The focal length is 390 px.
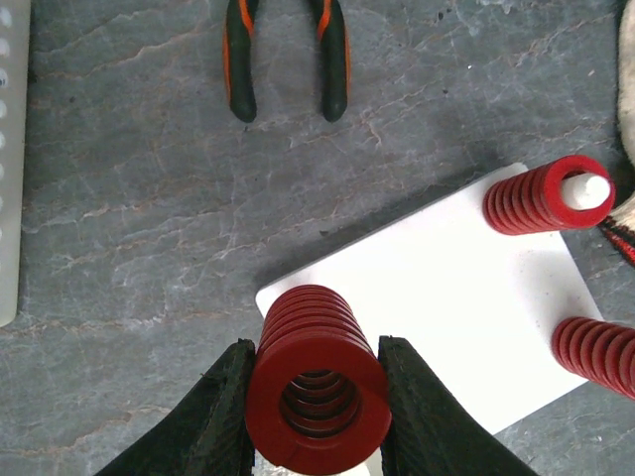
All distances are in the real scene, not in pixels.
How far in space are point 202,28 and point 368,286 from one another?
0.167 m

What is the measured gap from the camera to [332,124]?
0.708ft

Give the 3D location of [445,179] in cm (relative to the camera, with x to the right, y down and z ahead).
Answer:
(6.2, -3.8, 22.1)

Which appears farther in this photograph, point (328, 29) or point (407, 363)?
point (328, 29)

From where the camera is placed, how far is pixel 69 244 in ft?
0.656

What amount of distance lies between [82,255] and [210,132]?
93 mm

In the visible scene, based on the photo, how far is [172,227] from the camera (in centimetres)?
20.5

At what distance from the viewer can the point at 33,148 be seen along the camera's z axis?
200 mm

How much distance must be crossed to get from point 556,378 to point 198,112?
237 millimetres

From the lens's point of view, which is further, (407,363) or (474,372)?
(474,372)

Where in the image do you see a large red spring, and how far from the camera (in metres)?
(316,382), 0.105 metres

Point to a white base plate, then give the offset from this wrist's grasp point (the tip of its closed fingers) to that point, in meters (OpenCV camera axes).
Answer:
(437, 312), offset (0.051, 0.000, 0.106)

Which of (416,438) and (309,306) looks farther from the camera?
(309,306)

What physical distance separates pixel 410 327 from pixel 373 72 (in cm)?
14.2

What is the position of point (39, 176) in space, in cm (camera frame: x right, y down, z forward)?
(-15.6, -3.8, 20.0)

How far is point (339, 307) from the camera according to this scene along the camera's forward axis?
11.5 cm

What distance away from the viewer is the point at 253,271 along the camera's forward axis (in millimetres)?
209

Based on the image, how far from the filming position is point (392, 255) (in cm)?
20.0

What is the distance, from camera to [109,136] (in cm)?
20.4
